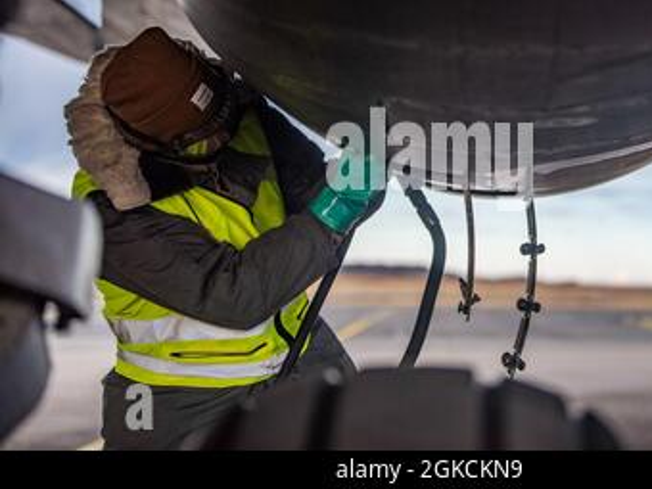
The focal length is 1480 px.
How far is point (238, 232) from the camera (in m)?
3.158
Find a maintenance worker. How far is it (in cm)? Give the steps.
Pixel: (200, 236)
Opposite edges: (177, 41), (219, 413)
Size in the image = sqrt((219 - 177)**2 + (413 - 41)**2) = 374 px
Real size ~ 75.5 cm
Depth = focal length * real size / size in the image = 1480 * 75.5 / 374 = 298.8 cm
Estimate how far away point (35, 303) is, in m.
2.056
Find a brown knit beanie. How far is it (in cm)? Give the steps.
Pixel: (158, 87)
Opposite edges: (114, 58), (208, 119)
Size in the image = sqrt((208 - 114)**2 + (119 - 58)**2) = 112 px
Real size ~ 21.3 cm
Depth = focal length * real size / size in the image = 1480 * 21.3 / 112 = 281.5 cm
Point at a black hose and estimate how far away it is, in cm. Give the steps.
Pixel: (432, 275)
Opposite edges: (411, 367), (422, 192)
Size in the image = sqrt((422 - 411)**2 + (367 - 192)**2) = 175 px
Real size ~ 37.0 cm
Depth = focal length * real size / size in the image = 1480 * 37.0 / 175 = 312.9 cm
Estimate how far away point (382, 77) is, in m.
2.358
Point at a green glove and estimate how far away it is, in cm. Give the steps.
Pixel: (349, 196)
Opposite edges: (325, 225), (376, 162)
Size in the image = sqrt((376 - 325)**2 + (225 - 162)**2) = 81 px
Real size ~ 16.4 cm
Depth = focal length * real size / size in the image = 1480 * 16.4 / 81 = 299.7 cm
